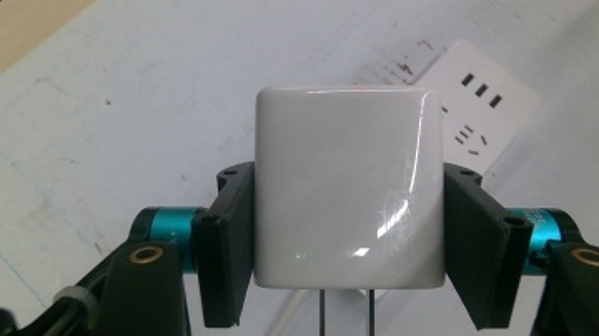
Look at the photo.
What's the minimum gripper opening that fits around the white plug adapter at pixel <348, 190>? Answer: 4.9 cm
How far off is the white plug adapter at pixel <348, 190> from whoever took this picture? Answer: 9.4 cm
